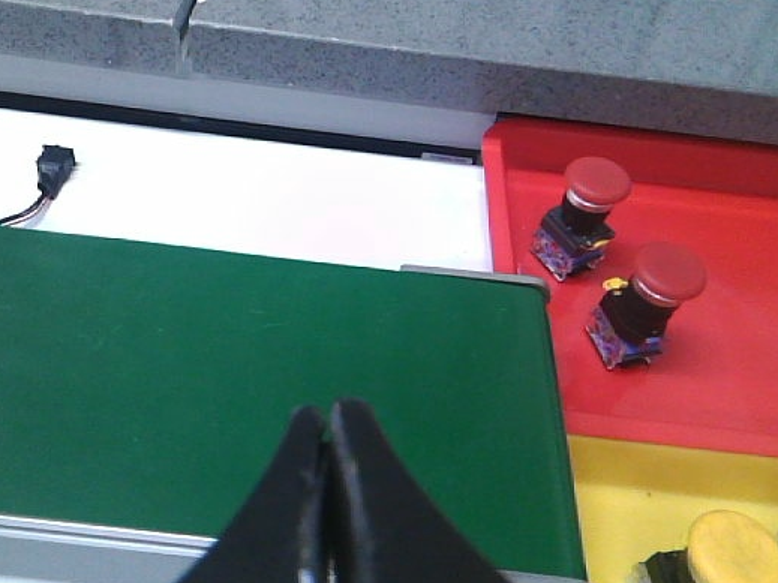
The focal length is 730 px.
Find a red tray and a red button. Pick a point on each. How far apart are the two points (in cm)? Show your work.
Red tray: pixel (724, 388), depth ≈ 42.8 cm
Red button: pixel (598, 180), depth ≈ 43.0 cm
Gap across the image ≈ 14.0 cm
Depth gap = 43.0 - 42.8 = 0.2 cm
Straight-line distance = sqrt(gap across the image^2 + depth gap^2) = sqrt(14.0^2 + 0.2^2) = 14.0 cm
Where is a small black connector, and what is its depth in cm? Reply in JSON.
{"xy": [54, 164], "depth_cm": 50.6}
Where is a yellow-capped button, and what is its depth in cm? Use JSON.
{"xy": [735, 558], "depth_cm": 29.0}
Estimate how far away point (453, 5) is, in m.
0.523
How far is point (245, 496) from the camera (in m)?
0.302
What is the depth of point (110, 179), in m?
0.518
